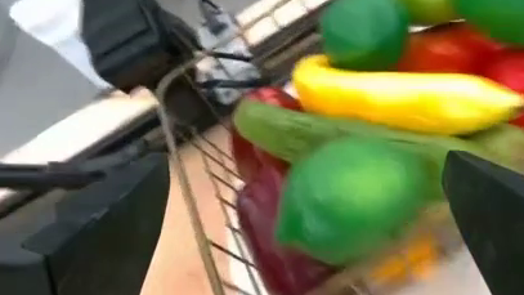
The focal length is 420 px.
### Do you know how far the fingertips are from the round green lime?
About 6.5 cm straight-line.

